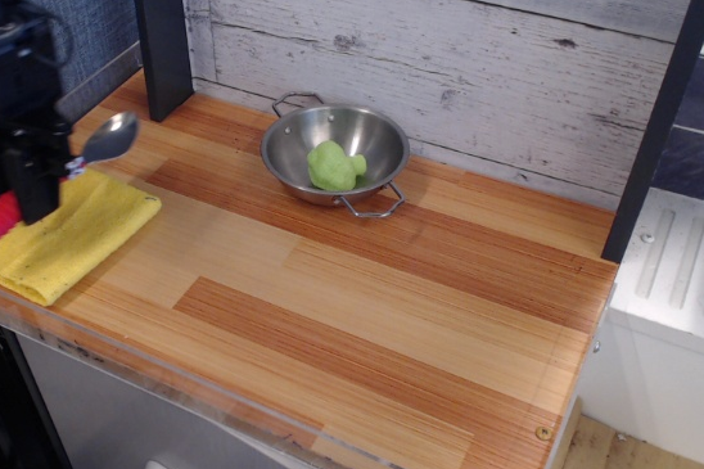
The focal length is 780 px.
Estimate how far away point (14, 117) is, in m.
0.419
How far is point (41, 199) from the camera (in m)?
0.453
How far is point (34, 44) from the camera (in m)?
0.418
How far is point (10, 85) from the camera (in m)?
0.414
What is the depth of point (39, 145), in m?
0.426
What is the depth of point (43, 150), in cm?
42.6
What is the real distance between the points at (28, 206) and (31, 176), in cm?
2.1
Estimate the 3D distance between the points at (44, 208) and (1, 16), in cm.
11.2
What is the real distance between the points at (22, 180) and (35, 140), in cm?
2.4
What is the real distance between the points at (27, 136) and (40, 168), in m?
0.019
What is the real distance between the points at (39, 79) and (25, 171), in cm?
5.2
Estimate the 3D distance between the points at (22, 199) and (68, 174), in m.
0.039
